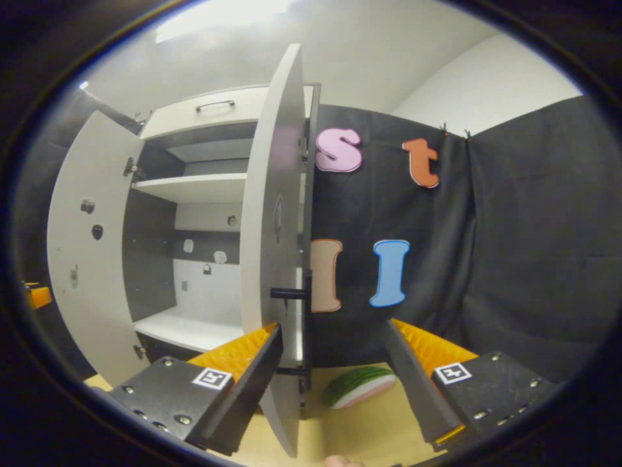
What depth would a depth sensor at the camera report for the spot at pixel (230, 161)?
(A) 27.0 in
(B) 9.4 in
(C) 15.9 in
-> A
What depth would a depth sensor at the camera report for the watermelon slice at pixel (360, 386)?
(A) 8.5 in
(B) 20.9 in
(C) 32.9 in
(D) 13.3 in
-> B
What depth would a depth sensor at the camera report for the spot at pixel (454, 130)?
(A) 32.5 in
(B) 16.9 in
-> A
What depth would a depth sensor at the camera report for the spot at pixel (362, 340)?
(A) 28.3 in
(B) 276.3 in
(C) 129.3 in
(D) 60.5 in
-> A
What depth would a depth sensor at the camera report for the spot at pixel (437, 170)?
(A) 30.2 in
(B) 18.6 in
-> A
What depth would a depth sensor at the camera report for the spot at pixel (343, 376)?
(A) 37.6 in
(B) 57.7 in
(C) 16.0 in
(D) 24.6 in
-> D
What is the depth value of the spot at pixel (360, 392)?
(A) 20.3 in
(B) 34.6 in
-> A
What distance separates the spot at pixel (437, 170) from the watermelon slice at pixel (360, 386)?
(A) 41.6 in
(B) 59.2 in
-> A
